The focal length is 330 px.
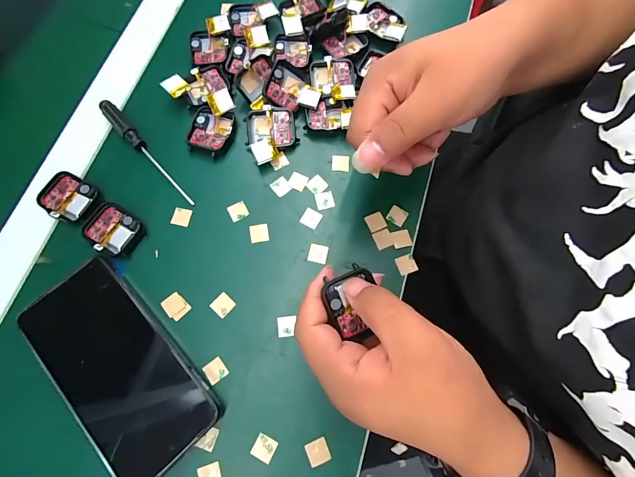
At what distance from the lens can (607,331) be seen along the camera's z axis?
0.187m

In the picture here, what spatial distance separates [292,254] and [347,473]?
0.166m

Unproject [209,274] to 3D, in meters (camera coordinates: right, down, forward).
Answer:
(-0.090, 0.030, 0.275)

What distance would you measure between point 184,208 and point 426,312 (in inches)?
9.35

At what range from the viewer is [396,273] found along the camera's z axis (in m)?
0.276

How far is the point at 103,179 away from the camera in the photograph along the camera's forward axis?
0.957 ft

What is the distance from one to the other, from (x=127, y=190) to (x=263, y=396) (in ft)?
0.684

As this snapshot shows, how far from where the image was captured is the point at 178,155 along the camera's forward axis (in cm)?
30.6

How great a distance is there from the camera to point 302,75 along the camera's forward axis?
0.322 meters

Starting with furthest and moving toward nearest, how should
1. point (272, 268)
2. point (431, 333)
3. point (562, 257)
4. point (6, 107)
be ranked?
point (6, 107)
point (272, 268)
point (562, 257)
point (431, 333)

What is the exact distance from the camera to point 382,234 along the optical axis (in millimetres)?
286

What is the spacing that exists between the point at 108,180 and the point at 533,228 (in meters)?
0.349

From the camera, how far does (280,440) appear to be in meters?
0.242

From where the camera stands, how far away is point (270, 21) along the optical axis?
1.113 feet

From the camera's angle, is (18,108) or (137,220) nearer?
(137,220)

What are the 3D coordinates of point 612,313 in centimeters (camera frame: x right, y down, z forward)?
(16.6, 4.2, 18.7)

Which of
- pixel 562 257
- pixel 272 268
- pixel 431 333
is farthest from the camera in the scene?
pixel 272 268

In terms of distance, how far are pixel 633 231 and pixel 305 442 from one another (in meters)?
0.246

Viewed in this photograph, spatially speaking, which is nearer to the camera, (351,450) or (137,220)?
(351,450)

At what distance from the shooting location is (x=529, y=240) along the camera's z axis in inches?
9.61

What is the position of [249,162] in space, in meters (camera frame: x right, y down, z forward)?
(-0.063, -0.070, 0.305)

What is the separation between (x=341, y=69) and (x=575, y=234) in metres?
0.241

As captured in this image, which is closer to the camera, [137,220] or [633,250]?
[633,250]
